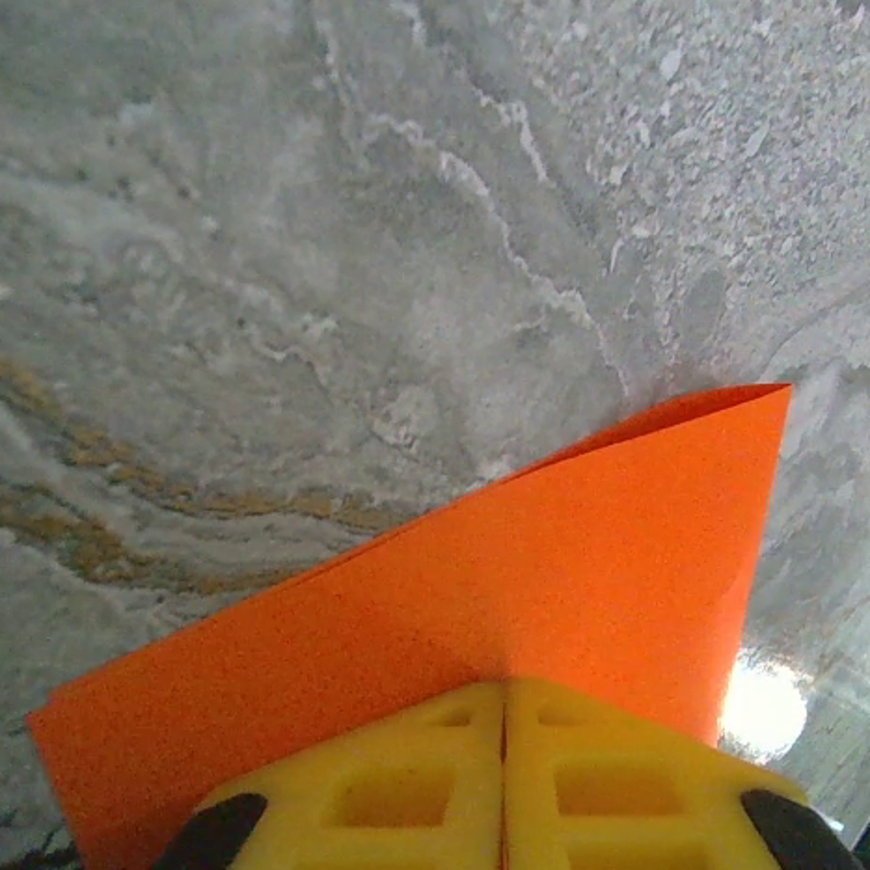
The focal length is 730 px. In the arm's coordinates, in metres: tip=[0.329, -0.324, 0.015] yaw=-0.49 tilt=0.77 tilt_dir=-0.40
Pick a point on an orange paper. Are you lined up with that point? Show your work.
Orange paper: at (593, 574)
Where the gripper would land if lowered vertically: (493, 716)
Gap right in the picture ≈ 0.016 m
Gap up in the picture ≈ 0.015 m
Picture right, in the arm's axes = (cos(yaw), sin(yaw)) = (cos(-0.49), sin(-0.49)) = (0.882, -0.471)
Picture up, in the arm's axes = (-sin(yaw), cos(yaw)) = (0.471, 0.882)
Move = gap right × picture right + gap up × picture up = 0.016 × (0.882, -0.471) + 0.015 × (0.471, 0.882) = (0.021, 0.006) m
New position = tip + move = (0.329, -0.324) + (0.021, 0.006) = (0.350, -0.318) m
Distance to move = √(0.021² + 0.006²) = 0.022 m
Lined up (within 0.02 m)? 0.022 ≥ 0.02, so no
